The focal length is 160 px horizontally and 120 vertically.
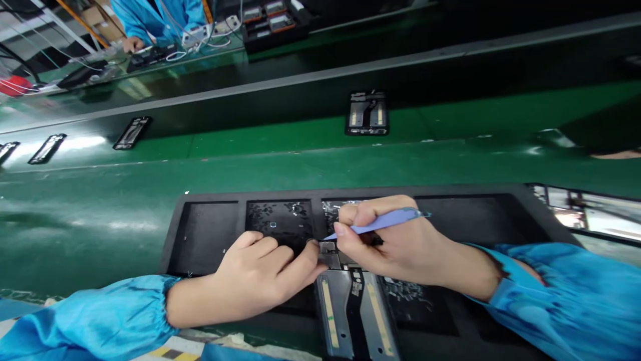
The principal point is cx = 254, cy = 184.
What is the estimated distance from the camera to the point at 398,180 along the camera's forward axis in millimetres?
255

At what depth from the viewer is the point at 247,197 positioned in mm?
272

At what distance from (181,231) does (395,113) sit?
52.2cm

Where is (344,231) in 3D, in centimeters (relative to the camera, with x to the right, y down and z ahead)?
(8.6, 6.0, 15.2)

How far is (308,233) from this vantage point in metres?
0.241

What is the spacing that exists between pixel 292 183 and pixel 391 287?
0.714ft

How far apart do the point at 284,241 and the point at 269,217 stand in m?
0.052

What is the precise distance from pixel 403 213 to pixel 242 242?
0.497 feet

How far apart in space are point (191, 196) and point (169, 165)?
0.160 m

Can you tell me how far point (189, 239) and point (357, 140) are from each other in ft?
1.325

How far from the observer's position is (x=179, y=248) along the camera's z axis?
0.907 feet

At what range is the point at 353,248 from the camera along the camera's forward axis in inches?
5.56

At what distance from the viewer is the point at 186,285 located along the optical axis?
7.67 inches

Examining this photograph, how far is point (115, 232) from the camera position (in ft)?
1.113

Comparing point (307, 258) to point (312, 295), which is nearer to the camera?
point (307, 258)

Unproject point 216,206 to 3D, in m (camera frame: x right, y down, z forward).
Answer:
(-0.071, 0.058, 0.299)

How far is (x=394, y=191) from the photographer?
0.229m

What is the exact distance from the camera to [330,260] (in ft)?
0.651

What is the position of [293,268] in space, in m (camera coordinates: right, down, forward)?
(0.039, 0.111, 0.157)
